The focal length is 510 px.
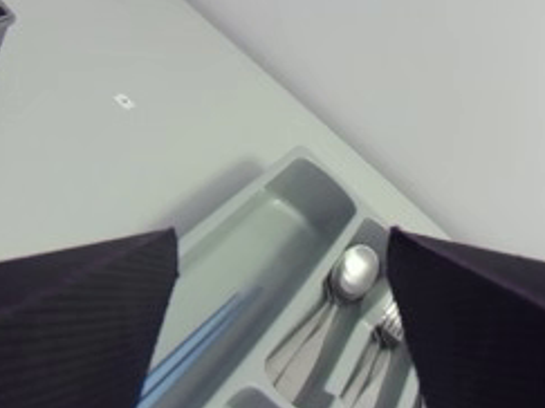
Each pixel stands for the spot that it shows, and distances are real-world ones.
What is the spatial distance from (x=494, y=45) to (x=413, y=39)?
104 millimetres

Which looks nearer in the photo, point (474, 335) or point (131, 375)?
point (474, 335)

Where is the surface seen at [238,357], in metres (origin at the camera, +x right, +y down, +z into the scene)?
(-0.022, 0.100, 0.320)

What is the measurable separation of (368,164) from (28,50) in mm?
449

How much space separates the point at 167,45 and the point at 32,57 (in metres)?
0.19

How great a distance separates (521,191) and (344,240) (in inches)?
13.55

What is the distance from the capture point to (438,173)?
0.67m

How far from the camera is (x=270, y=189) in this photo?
1.559 feet

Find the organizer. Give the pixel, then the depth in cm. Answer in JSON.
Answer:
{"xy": [263, 216], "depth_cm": 48.0}

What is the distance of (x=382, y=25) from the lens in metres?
0.61

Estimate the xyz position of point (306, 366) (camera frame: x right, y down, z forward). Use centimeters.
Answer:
(2.5, 12.8, 38.5)

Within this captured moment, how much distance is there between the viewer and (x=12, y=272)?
69 millimetres

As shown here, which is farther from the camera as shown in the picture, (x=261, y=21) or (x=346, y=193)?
(x=261, y=21)

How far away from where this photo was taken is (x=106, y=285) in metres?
0.08

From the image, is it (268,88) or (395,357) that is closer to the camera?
(395,357)

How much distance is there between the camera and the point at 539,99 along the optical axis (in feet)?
1.87

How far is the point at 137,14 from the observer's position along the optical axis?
58.2cm

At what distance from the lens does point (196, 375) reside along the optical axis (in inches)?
12.82
